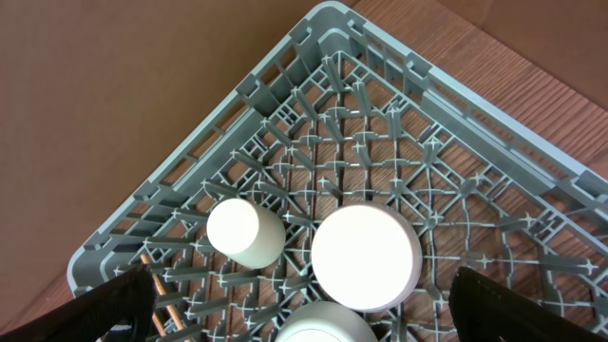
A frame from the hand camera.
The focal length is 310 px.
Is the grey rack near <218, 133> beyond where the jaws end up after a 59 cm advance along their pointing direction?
no

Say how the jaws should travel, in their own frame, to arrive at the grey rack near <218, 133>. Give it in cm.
11 to the left, 6 down, 32 forward

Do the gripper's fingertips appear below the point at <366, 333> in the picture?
no

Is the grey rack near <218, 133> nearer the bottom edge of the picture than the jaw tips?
no

